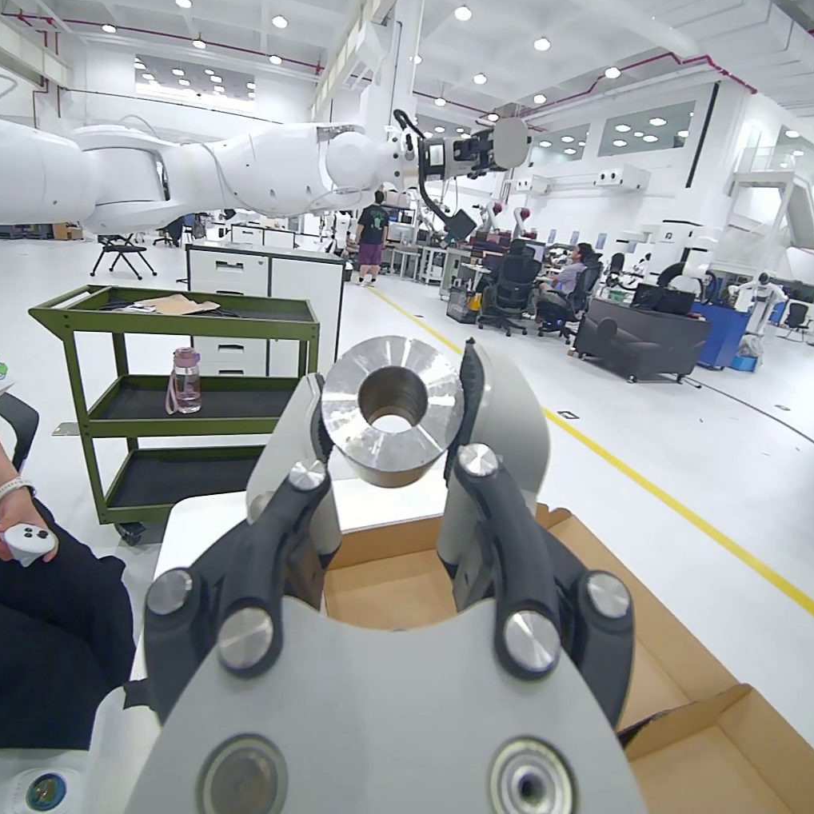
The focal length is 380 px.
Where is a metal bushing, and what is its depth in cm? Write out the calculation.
Location: (385, 457)
Opposite edges: (342, 356), (441, 455)
Apparent span = sqrt((441 - 342)^2 + (455 - 356)^2) = 140 px
Physical span: about 4.1 cm
Distance from the camera = focal length * physical span / apparent span = 380 * 4.1 / 140 = 11.1 cm
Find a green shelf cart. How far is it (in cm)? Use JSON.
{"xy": [153, 478], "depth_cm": 134.4}
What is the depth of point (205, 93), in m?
6.183
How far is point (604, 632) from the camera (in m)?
0.062
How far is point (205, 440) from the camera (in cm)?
184.1
